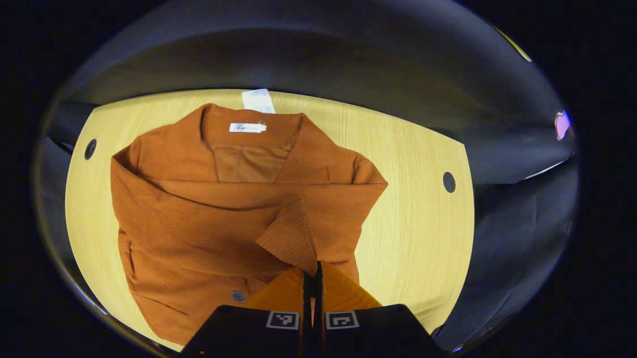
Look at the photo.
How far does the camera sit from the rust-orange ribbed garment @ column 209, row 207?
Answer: about 21.0 centimeters
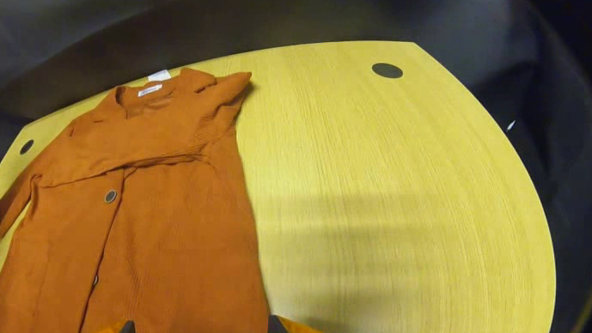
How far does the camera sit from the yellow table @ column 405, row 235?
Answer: about 26.3 centimeters
